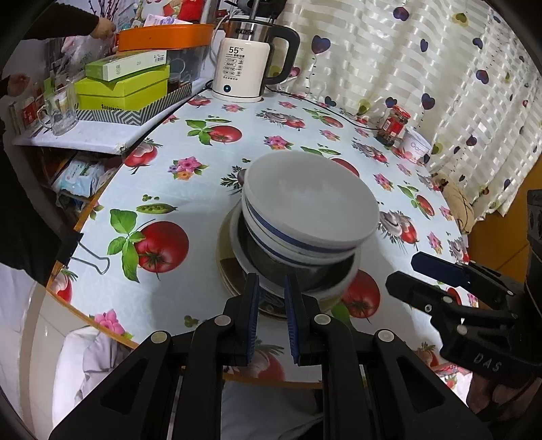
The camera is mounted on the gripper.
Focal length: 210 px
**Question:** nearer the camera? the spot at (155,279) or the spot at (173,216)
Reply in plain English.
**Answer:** Between the spot at (155,279) and the spot at (173,216), the one that comes first in depth is the spot at (155,279).

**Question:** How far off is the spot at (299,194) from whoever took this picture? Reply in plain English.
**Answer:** The camera is separated from the spot at (299,194) by 147 millimetres.

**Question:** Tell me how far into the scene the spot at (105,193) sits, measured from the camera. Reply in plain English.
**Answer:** The z-distance from the camera to the spot at (105,193) is 229 millimetres.

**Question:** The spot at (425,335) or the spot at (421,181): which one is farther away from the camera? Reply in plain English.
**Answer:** Of the spot at (425,335) and the spot at (421,181), the one sitting further away is the spot at (421,181).

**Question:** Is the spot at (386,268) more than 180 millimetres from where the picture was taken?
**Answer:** yes

